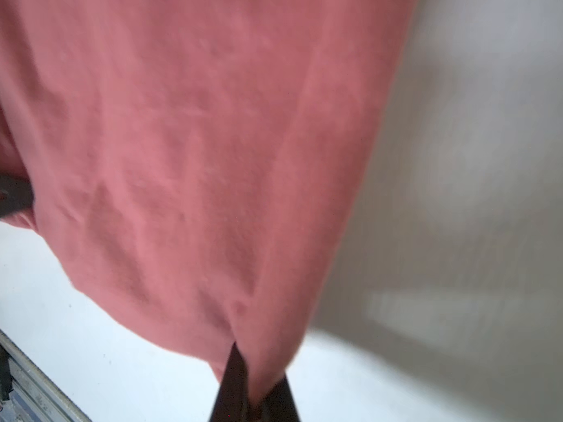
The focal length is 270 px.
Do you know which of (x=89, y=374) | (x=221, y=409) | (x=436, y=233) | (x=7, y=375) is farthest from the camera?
(x=7, y=375)

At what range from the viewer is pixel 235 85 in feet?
0.236

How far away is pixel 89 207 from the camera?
0.120 meters

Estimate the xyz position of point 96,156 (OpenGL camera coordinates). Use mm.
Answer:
(-80, 22, -110)

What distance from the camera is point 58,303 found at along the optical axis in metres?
0.205

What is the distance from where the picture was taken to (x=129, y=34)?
3.14 inches

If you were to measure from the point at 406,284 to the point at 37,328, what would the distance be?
1.025 feet

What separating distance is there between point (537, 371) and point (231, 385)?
0.277ft

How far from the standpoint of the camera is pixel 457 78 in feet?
0.245

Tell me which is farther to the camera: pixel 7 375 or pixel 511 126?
pixel 7 375

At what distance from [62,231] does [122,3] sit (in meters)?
0.128

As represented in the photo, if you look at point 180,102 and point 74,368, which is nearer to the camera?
point 180,102

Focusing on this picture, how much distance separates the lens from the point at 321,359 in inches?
4.45

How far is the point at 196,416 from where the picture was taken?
0.157 m

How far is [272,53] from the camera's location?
0.067 metres

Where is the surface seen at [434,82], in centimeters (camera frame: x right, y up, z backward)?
(4.0, 3.2, -7.6)

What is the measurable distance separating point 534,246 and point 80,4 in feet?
0.527

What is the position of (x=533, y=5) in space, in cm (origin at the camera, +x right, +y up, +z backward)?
(5.6, 4.4, -6.7)

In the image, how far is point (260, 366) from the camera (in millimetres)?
76

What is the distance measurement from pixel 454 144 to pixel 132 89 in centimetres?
9.9

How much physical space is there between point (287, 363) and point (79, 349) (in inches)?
8.50

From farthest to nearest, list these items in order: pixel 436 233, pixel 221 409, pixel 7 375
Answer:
pixel 7 375 → pixel 436 233 → pixel 221 409

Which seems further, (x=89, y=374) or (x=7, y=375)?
(x=7, y=375)
